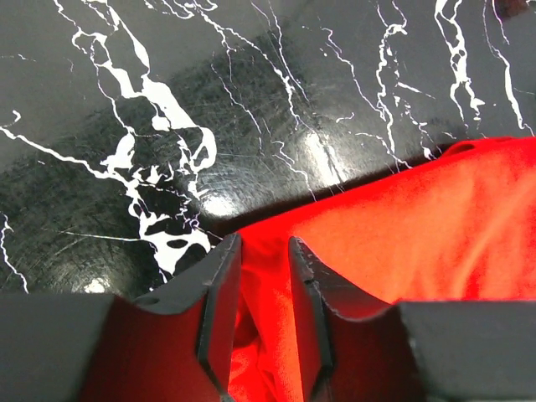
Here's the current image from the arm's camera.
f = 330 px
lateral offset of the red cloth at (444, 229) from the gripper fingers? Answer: Approximately 4.1in to the right.
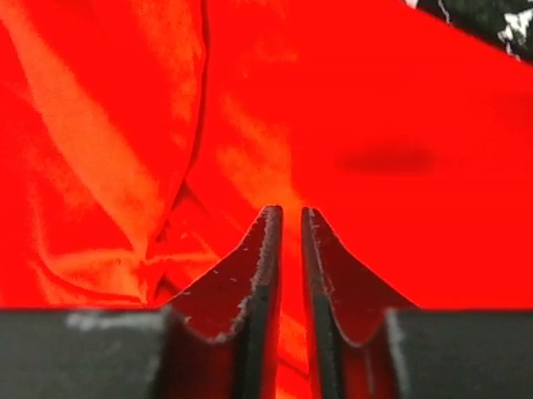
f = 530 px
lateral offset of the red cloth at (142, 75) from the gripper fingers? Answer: Approximately 2.1in to the left.
